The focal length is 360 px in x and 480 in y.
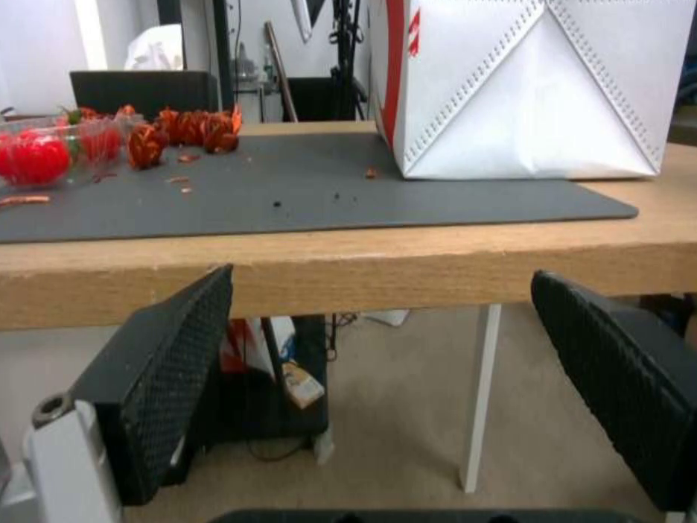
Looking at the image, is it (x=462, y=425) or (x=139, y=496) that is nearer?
(x=139, y=496)

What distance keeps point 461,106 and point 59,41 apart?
78.9 centimetres

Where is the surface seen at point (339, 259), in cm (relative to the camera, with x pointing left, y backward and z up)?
(0.4, -15.7, 0.1)

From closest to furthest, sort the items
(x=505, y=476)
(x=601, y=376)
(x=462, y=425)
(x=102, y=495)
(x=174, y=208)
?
(x=102, y=495), (x=601, y=376), (x=174, y=208), (x=505, y=476), (x=462, y=425)

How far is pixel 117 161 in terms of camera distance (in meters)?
0.349

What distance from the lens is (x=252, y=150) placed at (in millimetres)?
423

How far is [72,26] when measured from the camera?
0.671 meters

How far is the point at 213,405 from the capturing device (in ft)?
3.896

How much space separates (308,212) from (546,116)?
184 mm

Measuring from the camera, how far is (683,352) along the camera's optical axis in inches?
3.05

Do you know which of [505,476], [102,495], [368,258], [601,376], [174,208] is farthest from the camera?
[505,476]

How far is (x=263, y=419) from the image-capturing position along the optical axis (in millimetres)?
1141

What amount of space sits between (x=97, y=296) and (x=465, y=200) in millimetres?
198

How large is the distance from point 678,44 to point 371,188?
0.759ft

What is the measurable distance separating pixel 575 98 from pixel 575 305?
0.213m

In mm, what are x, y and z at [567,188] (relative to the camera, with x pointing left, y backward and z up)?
(-148, -240, 37)

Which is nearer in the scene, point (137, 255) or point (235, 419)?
point (137, 255)

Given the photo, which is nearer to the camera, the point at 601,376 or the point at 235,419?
the point at 601,376

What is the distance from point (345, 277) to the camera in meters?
0.158

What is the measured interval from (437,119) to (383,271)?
0.140m

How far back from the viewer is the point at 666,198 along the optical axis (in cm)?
21.8

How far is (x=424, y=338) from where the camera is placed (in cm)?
161.5

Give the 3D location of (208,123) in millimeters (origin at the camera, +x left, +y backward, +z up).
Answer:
(170, -431, 126)
